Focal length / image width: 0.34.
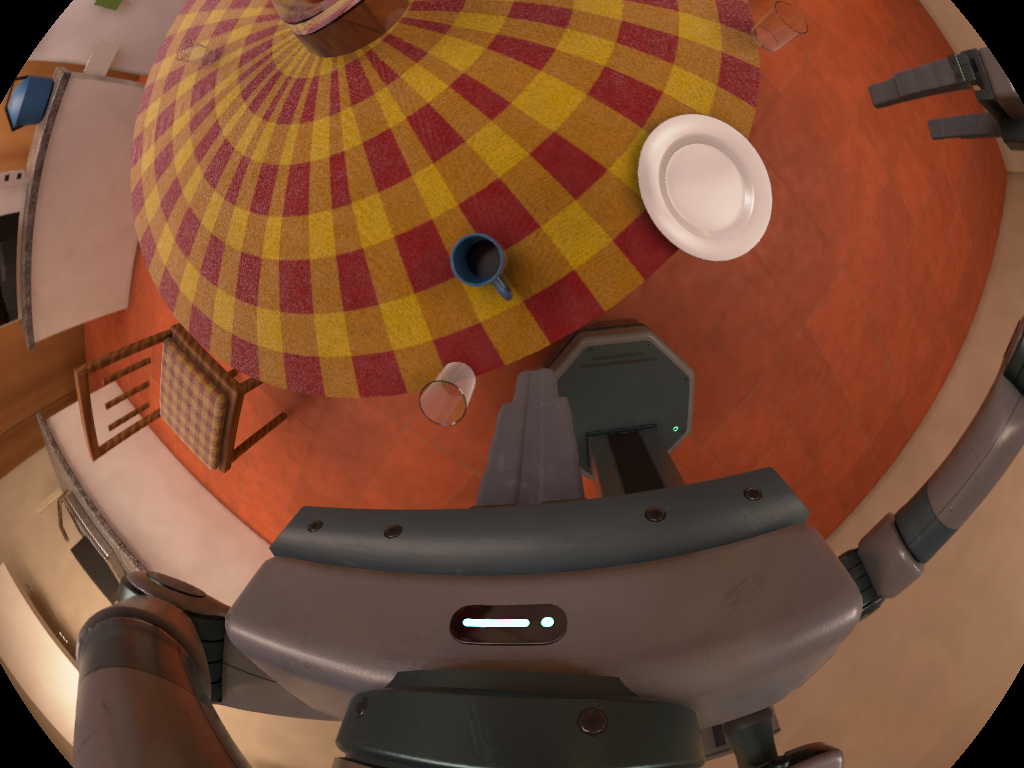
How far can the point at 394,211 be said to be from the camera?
48.5 centimetres

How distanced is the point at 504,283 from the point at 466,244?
0.079 meters

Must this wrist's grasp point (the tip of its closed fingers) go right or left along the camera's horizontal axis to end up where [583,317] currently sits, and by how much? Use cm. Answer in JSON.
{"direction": "right", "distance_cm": 9.4}

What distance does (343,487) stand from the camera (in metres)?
1.708

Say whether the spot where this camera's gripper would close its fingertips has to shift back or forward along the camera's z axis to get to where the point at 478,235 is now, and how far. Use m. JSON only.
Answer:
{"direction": "forward", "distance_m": 0.210}

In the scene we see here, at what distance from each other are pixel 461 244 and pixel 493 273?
84 mm

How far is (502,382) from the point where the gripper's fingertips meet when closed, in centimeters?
120.8

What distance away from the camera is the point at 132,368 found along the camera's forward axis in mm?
733

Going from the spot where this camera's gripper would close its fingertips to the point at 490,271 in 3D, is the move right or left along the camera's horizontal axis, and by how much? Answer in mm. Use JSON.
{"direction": "left", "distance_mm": 48}

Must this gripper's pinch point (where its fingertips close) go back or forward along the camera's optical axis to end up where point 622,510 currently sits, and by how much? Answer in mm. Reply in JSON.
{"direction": "back", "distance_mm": 138}

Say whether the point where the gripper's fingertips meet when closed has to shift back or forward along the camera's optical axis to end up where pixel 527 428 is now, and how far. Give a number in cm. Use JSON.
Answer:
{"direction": "back", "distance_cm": 7.1}

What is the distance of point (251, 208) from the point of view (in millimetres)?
485

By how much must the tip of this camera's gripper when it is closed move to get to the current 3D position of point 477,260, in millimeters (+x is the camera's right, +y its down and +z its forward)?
(-67, -187, 293)

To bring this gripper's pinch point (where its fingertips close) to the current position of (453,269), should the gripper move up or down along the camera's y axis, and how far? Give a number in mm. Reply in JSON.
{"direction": "up", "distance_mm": 151}

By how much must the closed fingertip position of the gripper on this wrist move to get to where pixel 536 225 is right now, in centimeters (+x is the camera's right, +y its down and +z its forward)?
(2.0, -23.6, 27.3)

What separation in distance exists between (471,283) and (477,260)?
8.0cm

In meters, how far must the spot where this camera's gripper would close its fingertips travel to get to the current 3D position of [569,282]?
0.346

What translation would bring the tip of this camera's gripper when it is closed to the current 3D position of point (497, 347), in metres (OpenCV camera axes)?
(-0.039, -0.061, 0.346)

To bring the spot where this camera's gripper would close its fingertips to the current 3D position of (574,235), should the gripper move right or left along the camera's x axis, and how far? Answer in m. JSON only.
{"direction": "right", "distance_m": 0.077}

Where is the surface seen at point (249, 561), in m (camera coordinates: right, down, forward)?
(-1.877, 1.269, 1.794)
